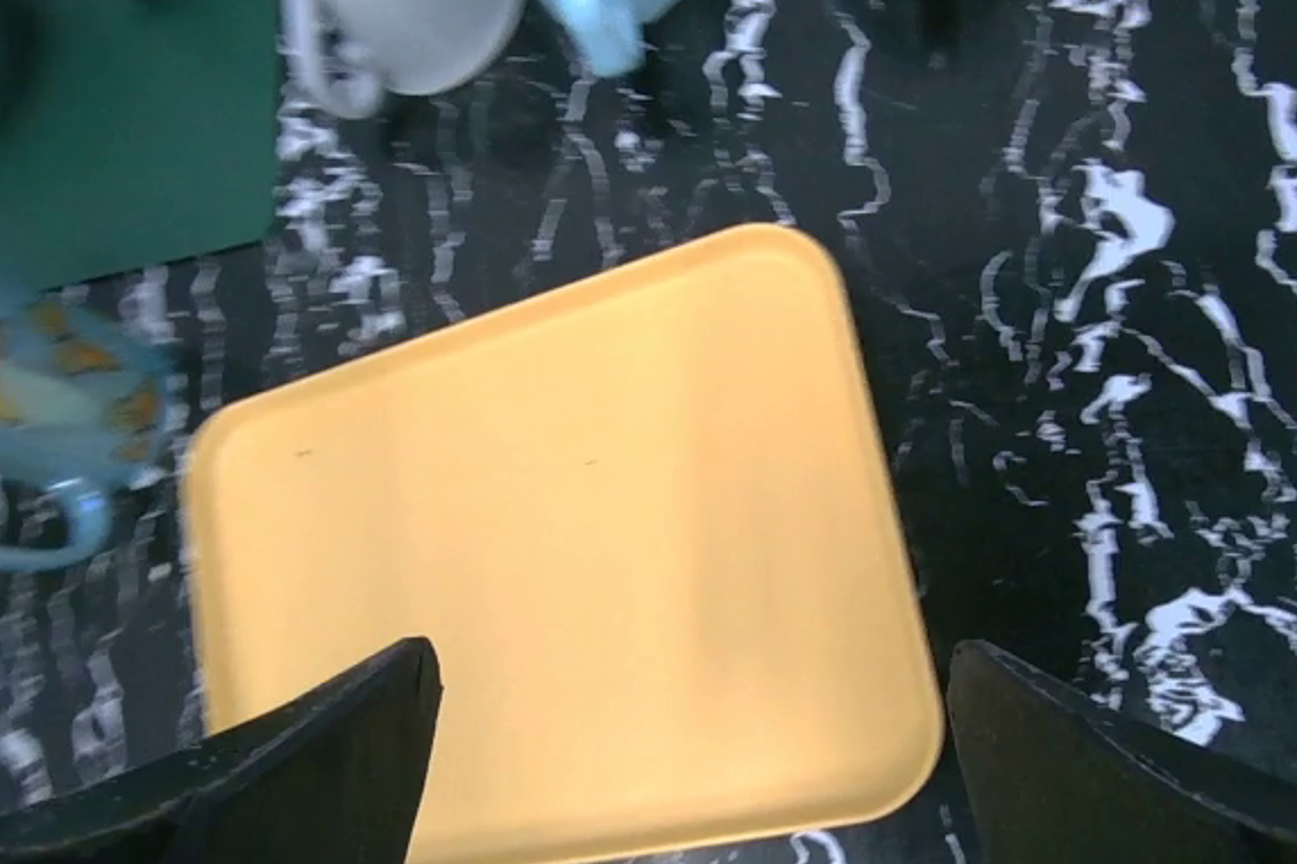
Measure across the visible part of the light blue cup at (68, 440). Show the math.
True size ≈ 11.6 cm
Opposite edges: (68, 307), (68, 565)
Apparent size = 565 - 307 = 258 px
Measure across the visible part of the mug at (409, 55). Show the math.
True size ≈ 8.5 cm
Opposite edges: (289, 55), (495, 55)
Apparent size = 495 - 289 = 206 px
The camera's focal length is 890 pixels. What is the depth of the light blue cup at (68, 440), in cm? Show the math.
Depth = focal length * true size / apparent size = 890 * 11.6 / 258 = 40.0 cm
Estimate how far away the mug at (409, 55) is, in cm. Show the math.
Depth = focal length * true size / apparent size = 890 * 8.5 / 206 = 36.7 cm
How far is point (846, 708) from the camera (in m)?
0.313
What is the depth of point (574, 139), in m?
0.375
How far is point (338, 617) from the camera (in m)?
0.383
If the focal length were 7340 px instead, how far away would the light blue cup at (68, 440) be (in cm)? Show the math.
Depth = focal length * true size / apparent size = 7340 * 11.6 / 258 = 330.0 cm
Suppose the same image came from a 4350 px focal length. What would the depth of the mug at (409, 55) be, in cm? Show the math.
Depth = focal length * true size / apparent size = 4350 * 8.5 / 206 = 179.5 cm
